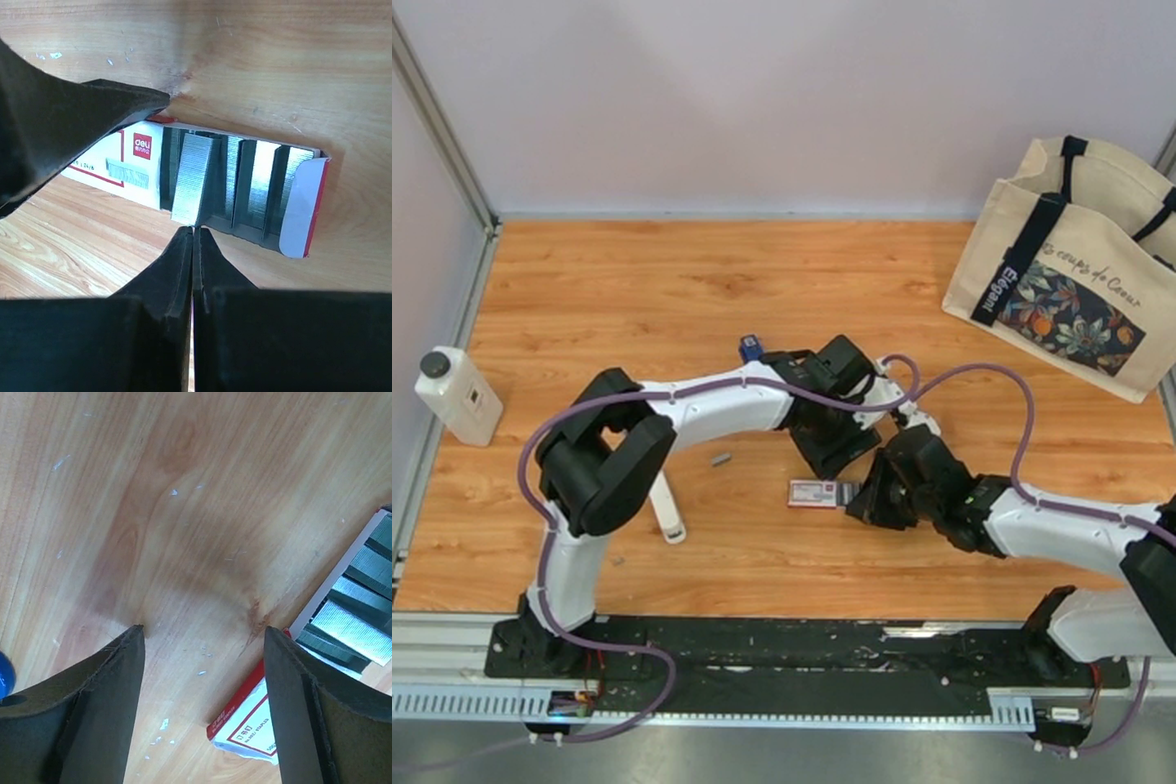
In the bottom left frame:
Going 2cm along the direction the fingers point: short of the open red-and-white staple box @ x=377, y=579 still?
nope
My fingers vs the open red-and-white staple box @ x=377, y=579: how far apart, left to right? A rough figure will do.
7cm right
